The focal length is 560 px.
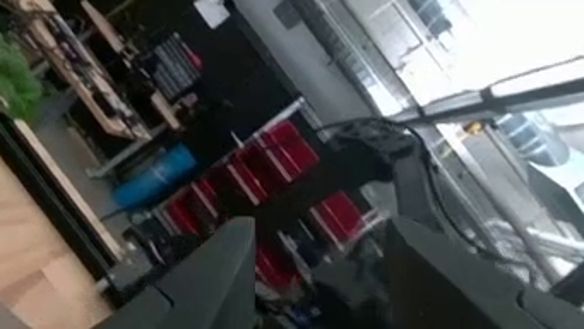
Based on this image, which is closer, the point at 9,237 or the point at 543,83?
the point at 9,237

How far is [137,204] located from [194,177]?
1.567 feet

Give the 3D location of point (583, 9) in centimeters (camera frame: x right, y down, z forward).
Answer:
(156.0, -83.3, 298.6)

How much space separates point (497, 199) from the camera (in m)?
4.56

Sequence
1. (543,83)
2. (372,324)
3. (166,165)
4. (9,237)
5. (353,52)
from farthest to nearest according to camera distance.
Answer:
(353,52) > (166,165) > (543,83) > (9,237) > (372,324)

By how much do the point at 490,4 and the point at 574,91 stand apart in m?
1.43

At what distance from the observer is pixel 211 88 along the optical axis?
4.47 metres

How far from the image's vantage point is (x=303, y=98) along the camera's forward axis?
4649mm

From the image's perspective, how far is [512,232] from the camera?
4.75 m

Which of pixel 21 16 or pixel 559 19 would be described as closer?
pixel 21 16

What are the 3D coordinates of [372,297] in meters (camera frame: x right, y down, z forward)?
(0.059, 0.098, 0.417)

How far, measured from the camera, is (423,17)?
4.14m

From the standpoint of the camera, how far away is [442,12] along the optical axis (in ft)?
13.02

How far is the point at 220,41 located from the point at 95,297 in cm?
403.5

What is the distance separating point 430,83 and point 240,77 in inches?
61.25

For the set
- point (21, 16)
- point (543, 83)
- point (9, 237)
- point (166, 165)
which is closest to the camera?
point (9, 237)

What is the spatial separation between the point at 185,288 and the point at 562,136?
170.41 inches

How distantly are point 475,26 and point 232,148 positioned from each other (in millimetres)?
2017

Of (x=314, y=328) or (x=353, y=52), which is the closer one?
(x=314, y=328)

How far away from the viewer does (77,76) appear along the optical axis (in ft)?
6.33

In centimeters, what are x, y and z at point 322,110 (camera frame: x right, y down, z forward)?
(25.6, -45.8, 469.0)

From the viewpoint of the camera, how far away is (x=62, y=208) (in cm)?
75.3

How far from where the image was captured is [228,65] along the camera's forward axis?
4529 mm
